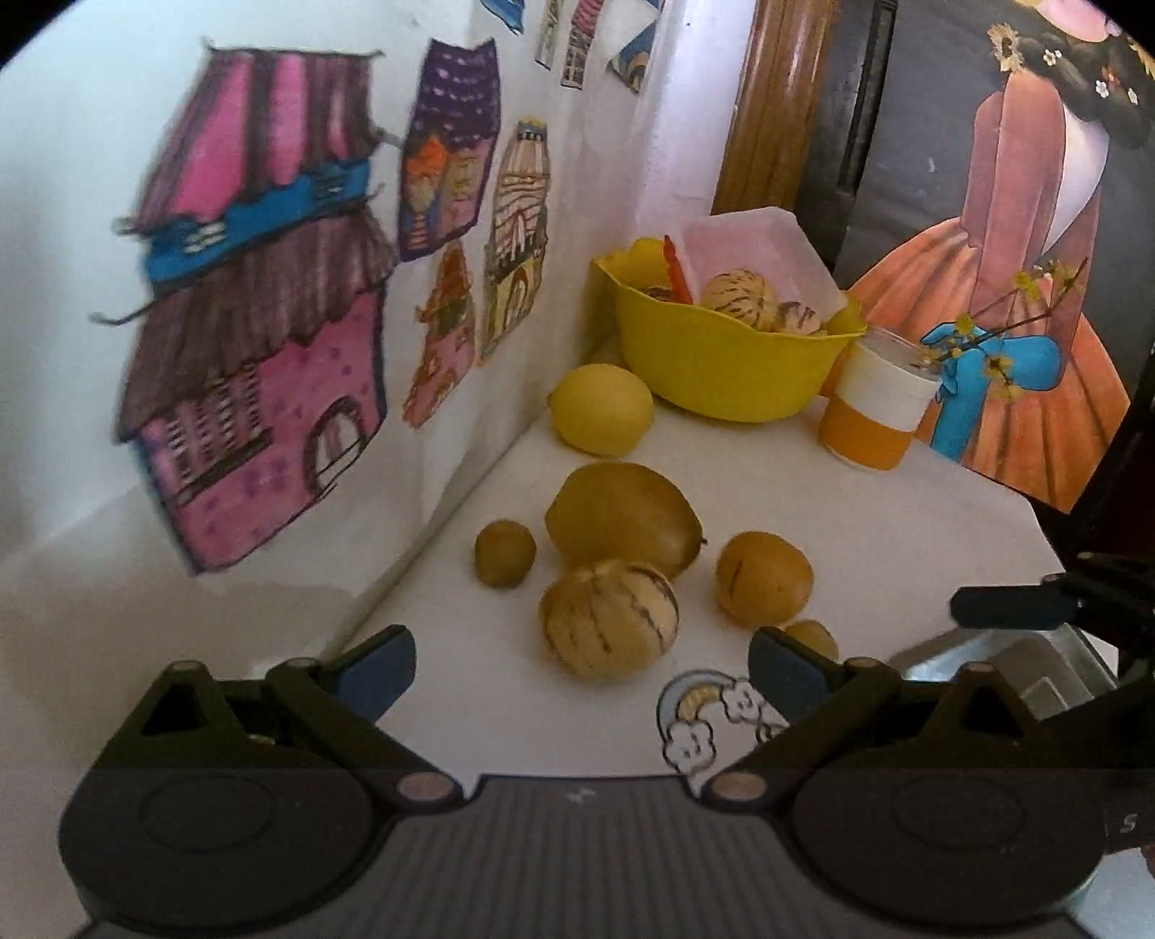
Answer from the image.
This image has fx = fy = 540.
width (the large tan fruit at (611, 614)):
5 centimeters
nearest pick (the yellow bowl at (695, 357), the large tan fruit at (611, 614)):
the large tan fruit
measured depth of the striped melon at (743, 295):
31 centimeters
